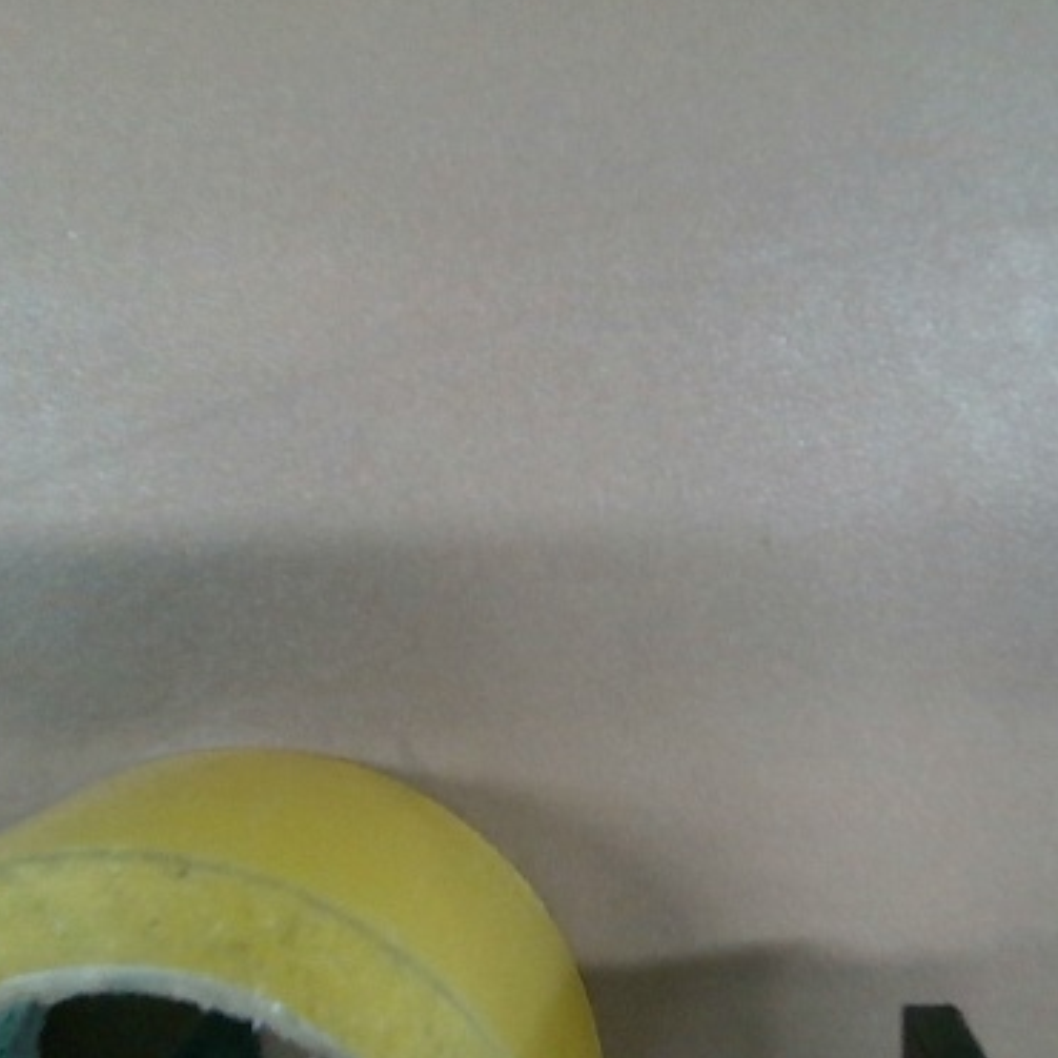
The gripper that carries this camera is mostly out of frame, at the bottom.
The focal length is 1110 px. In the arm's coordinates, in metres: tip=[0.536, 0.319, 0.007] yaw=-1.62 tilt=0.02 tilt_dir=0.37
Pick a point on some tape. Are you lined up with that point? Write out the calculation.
Tape: pixel (290, 893)
Where the gripper would land: (583, 1030)
Offset right in the image ≈ -0.029 m
Offset up in the image ≈ 0.035 m
Image right, in the arm's axes = (cos(yaw), sin(yaw)) = (cos(-1.62), sin(-1.62)) = (-0.049, -0.999)
Image up, in the arm's axes = (-sin(yaw), cos(yaw)) = (0.999, -0.049)
Move = offset right × image right + offset up × image up = -0.029 × (-0.049, -0.999) + 0.035 × (0.999, -0.049) = (0.036, 0.027) m
Target = tip + move = (0.536, 0.319) + (0.036, 0.027) = (0.572, 0.346) m
Distance to move = √(0.036² + 0.027²) = 0.045 m
Lined up (within 0.02 m)? 0.045 ≥ 0.02, so no
